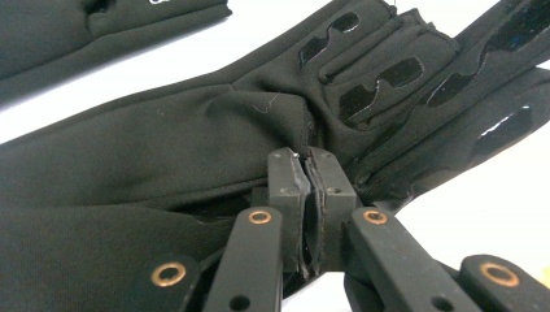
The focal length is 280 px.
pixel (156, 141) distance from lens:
12 centimeters
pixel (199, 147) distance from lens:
12 centimeters
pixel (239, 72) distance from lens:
13 centimeters
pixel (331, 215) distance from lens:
8 centimeters
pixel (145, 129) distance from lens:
12 centimeters
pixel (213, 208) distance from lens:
12 centimeters
